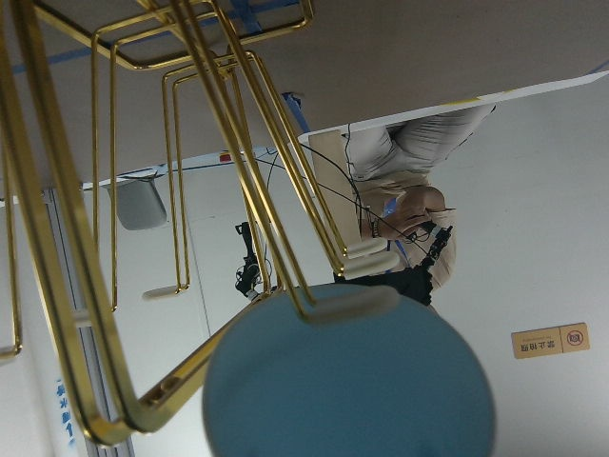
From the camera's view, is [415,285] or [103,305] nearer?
[103,305]

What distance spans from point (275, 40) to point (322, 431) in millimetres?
254

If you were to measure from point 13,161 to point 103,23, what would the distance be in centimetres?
16.6

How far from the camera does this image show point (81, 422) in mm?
107

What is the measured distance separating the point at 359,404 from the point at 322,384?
1.5 cm

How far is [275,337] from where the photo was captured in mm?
169

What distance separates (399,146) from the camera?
1.636 m

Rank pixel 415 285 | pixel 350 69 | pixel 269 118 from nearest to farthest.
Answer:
pixel 269 118, pixel 350 69, pixel 415 285

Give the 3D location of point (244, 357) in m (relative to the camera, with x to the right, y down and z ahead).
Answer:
(-0.023, 0.048, 0.166)

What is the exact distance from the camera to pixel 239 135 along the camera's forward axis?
0.479 feet

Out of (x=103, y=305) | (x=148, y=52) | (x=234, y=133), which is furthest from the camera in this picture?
(x=148, y=52)

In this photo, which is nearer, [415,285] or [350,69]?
[350,69]

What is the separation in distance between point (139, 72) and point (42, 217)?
241 mm

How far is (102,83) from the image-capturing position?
0.325m

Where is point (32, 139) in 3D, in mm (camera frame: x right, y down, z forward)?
(-262, -88, 425)

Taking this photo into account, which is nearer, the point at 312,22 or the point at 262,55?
the point at 312,22

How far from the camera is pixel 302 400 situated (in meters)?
0.164

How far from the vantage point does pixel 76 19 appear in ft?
0.767

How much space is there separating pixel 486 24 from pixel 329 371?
1.048ft

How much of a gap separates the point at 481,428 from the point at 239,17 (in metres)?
0.248

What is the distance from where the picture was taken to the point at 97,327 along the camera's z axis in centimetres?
10.3

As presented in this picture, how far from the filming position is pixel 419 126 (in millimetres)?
1573

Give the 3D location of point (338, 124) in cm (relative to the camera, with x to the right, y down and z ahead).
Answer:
(4.8, -15.1, 63.0)
